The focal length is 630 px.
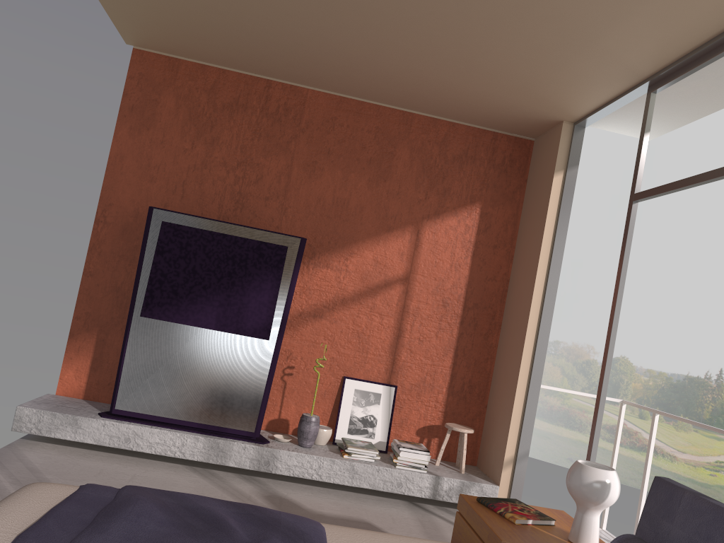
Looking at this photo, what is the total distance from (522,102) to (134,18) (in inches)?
116

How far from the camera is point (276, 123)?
207 inches

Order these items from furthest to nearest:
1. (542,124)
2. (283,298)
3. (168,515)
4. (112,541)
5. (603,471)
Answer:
(542,124) → (283,298) → (603,471) → (168,515) → (112,541)

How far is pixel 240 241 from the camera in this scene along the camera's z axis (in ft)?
15.7

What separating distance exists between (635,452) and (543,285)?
17.2 metres

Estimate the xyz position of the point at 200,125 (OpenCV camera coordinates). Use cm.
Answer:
(-134, -121, 519)

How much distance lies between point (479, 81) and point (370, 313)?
2042 mm

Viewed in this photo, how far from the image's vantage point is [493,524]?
108 inches

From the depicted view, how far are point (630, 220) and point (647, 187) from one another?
730 inches

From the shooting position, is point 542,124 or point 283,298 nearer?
point 283,298

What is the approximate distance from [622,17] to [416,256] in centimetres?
255

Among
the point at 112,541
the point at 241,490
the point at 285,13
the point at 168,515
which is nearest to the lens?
the point at 112,541

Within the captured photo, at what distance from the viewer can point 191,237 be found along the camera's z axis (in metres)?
4.75

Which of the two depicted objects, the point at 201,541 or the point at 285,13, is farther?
the point at 285,13

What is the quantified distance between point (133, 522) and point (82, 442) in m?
3.22

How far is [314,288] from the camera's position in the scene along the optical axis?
5.24 metres

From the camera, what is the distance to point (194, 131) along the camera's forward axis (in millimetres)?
5179

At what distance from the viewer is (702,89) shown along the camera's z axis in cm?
397

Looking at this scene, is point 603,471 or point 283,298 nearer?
point 603,471

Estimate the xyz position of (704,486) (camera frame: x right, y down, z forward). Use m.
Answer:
(10.09, 6.32, 18.46)

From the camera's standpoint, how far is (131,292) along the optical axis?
506 centimetres

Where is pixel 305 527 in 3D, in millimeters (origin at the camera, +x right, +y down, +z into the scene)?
(-196, 895, 2189)

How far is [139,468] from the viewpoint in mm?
4402
